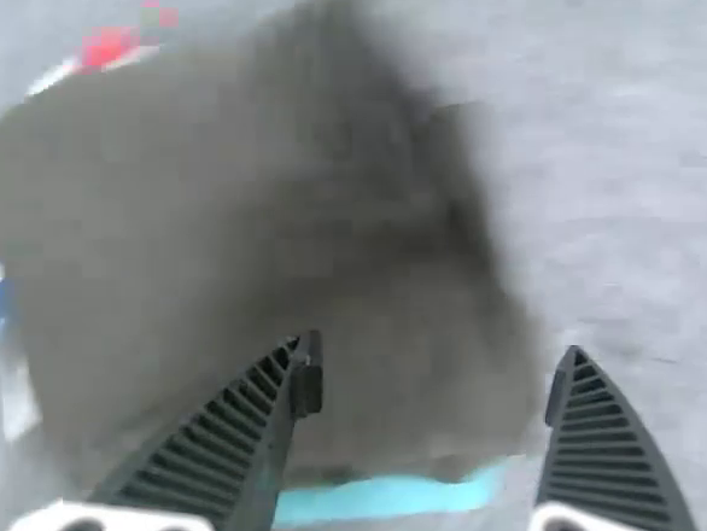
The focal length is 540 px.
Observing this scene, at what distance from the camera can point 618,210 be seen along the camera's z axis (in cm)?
28.2

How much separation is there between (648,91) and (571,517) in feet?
0.94

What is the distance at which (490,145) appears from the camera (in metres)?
0.28

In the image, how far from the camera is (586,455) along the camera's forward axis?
88 millimetres

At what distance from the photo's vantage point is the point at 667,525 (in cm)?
7.3

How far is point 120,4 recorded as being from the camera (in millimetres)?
274

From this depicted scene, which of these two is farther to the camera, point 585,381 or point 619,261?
point 619,261

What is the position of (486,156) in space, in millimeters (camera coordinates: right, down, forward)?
(69, -56, 279)

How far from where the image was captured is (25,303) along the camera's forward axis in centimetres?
17.5

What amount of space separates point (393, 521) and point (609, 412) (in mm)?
181

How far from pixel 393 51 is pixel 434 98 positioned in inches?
1.29

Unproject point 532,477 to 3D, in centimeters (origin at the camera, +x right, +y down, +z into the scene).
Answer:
(8.6, 10.1, 26.1)

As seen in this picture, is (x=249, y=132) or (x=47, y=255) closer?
(x=47, y=255)

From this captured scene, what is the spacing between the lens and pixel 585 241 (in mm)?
278

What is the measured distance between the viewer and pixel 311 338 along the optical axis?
12.8 centimetres

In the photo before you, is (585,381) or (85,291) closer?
(585,381)

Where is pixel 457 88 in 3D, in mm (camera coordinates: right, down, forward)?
(55, -92, 282)

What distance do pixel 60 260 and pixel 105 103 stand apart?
0.05 metres

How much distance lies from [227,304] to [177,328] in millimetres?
18

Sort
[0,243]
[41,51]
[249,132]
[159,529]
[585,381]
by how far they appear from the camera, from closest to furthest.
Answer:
[159,529]
[585,381]
[0,243]
[249,132]
[41,51]

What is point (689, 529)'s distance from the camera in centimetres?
7.2

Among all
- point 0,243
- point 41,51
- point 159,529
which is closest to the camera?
point 159,529

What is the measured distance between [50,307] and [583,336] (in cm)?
23.3
